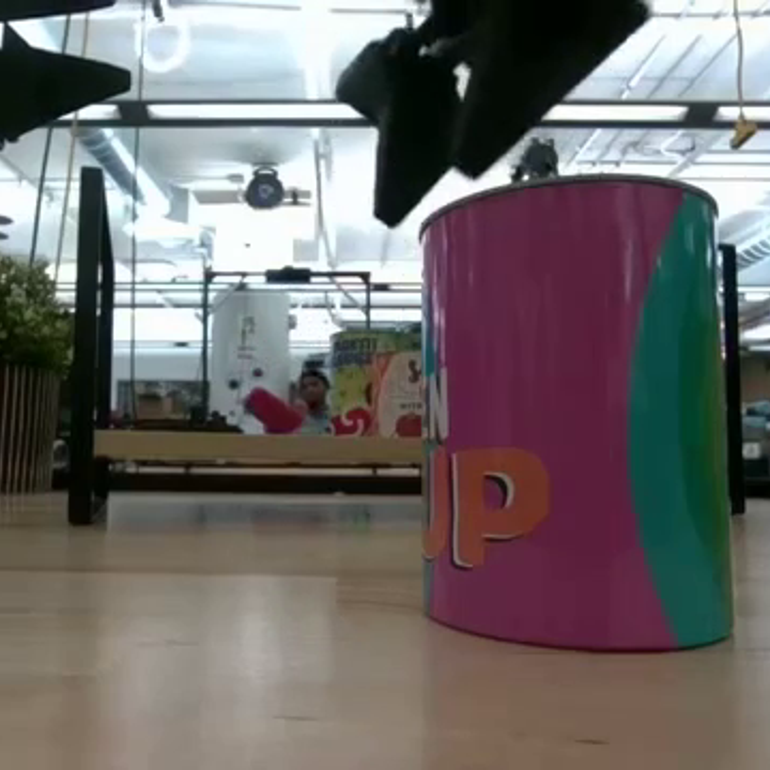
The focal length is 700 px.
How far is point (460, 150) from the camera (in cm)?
22.7
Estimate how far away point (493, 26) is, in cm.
22.7
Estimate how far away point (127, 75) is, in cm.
39.0
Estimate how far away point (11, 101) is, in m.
0.383
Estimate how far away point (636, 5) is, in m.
0.223
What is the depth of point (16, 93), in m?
0.383
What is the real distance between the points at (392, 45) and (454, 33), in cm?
2.9
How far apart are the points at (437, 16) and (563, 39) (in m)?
0.071
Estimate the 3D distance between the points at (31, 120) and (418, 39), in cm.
22.4
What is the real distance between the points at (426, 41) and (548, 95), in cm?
9.1
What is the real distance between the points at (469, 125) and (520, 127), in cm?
1.9
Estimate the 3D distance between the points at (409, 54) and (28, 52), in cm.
22.1
